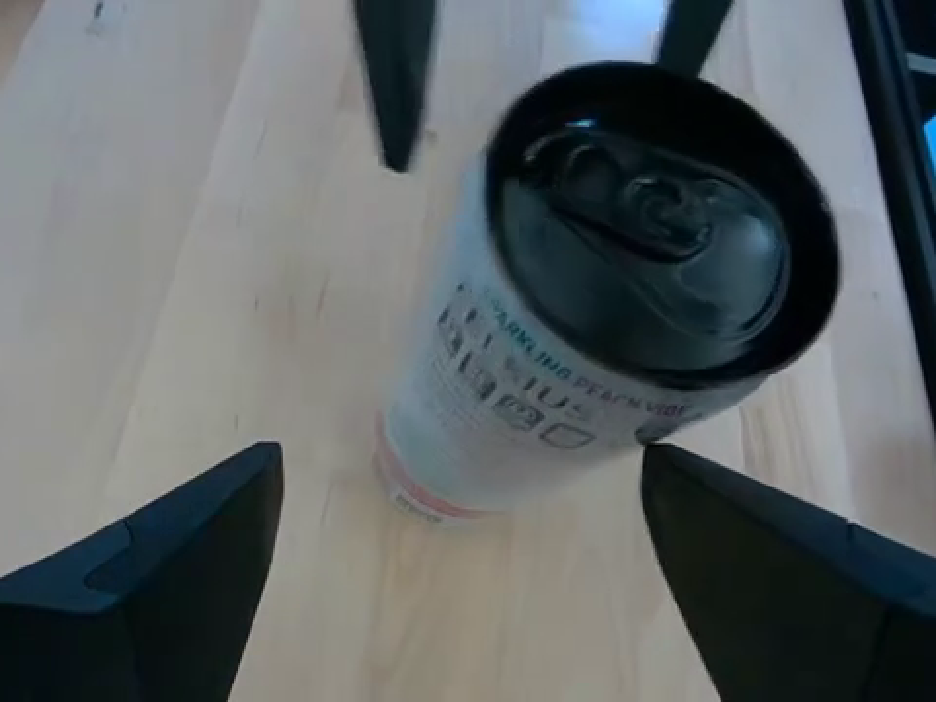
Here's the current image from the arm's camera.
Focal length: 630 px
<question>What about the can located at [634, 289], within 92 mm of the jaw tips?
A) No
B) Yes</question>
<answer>B</answer>
